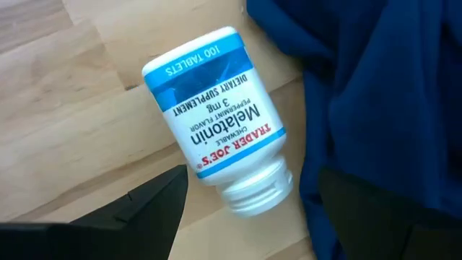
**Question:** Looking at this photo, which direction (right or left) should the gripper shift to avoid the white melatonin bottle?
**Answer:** right

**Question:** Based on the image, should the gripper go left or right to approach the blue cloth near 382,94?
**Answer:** right

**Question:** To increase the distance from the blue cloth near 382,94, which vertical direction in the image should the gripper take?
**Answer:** down

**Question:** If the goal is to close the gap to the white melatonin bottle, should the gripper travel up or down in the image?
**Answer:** up

